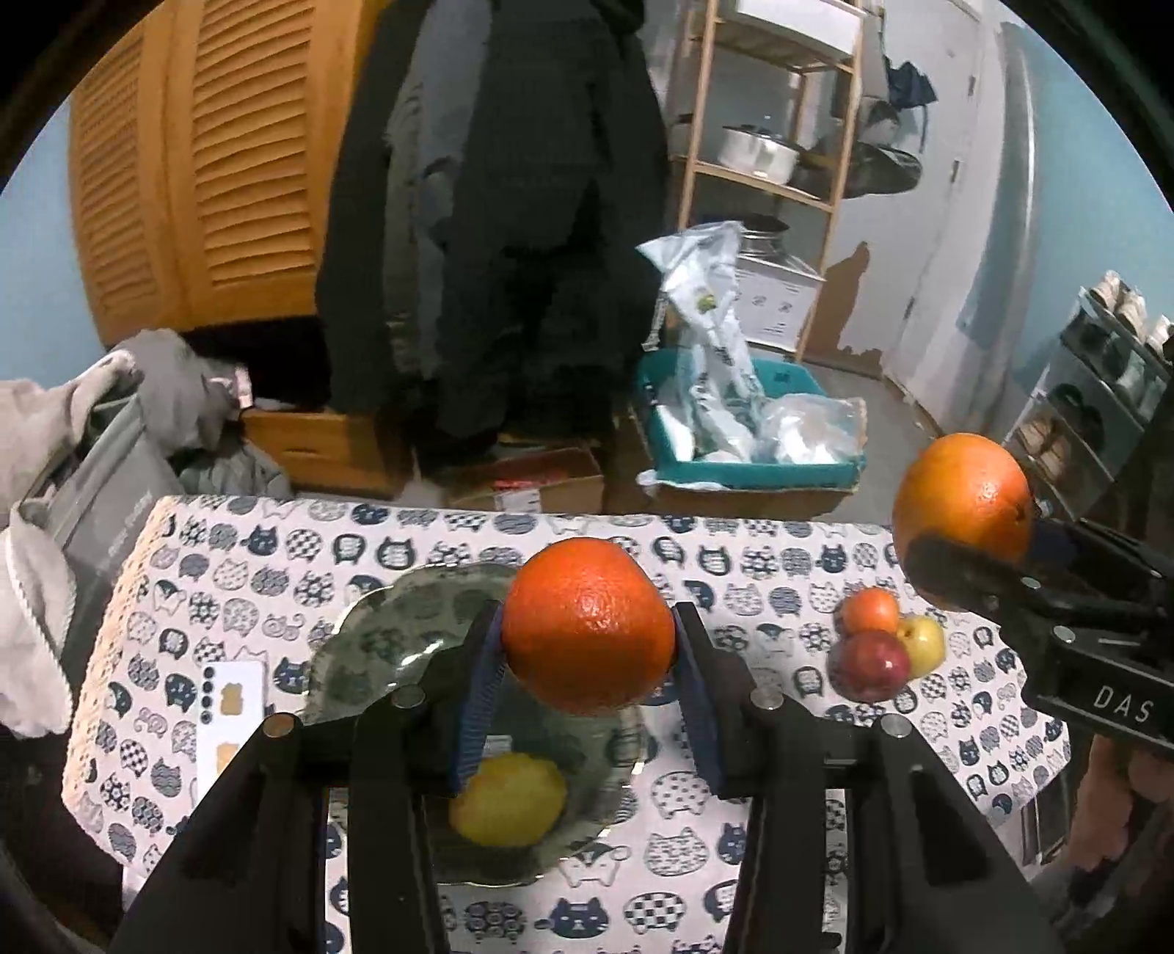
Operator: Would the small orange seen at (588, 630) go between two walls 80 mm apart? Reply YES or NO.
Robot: YES
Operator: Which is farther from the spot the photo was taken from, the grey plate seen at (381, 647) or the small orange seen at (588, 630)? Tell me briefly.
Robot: I'd go with the grey plate.
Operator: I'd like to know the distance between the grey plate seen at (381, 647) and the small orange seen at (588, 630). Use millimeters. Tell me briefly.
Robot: roughly 315 mm
